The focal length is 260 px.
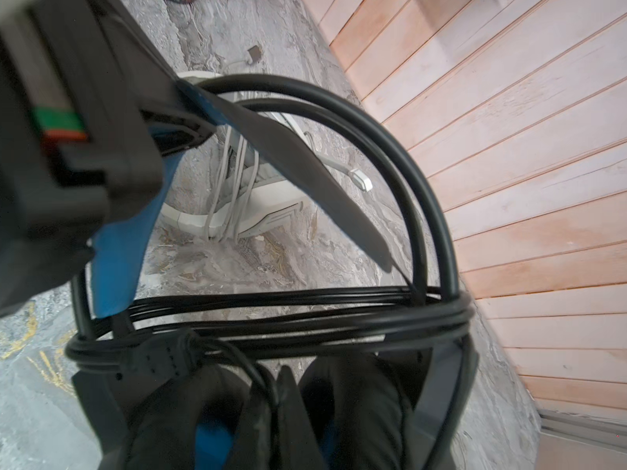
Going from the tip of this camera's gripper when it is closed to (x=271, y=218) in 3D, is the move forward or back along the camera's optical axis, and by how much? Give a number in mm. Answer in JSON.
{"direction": "forward", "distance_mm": 171}

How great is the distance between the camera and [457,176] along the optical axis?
0.576m

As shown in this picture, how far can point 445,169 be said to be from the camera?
0.580 meters

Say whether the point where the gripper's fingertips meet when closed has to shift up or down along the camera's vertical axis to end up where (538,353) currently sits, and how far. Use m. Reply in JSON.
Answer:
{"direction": "down", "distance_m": 0.182}

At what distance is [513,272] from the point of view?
59.7 centimetres

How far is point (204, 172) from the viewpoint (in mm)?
315

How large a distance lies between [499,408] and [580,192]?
15.03 inches

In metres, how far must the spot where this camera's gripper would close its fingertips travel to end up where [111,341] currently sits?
0.073

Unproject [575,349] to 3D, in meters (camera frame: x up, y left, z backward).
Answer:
(-0.203, -0.488, -0.596)

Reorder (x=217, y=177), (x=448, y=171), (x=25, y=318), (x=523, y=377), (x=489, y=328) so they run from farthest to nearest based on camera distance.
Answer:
(x=523, y=377)
(x=489, y=328)
(x=448, y=171)
(x=217, y=177)
(x=25, y=318)

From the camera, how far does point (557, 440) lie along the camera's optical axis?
0.648 metres

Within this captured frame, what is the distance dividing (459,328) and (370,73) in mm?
589

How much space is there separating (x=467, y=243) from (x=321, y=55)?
1.572 ft

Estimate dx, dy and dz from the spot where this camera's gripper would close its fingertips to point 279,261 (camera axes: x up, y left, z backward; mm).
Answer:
(16, 31, -256)

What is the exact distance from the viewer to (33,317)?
18.8 cm

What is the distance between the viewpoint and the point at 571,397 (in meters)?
0.640

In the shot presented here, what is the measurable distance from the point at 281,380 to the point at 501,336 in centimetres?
73.8

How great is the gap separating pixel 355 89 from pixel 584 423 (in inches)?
31.15

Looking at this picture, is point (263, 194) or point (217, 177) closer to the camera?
point (263, 194)

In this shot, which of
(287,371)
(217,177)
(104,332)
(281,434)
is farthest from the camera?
(217,177)

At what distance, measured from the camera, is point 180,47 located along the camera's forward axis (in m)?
0.341

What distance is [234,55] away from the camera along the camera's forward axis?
397 millimetres

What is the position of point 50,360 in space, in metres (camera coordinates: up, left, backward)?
(-0.099, 0.220, -0.188)

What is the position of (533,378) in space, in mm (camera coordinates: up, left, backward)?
(-293, -469, -667)

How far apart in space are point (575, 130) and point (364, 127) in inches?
20.53

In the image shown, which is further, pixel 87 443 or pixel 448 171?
pixel 448 171

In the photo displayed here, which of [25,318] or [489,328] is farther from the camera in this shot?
[489,328]
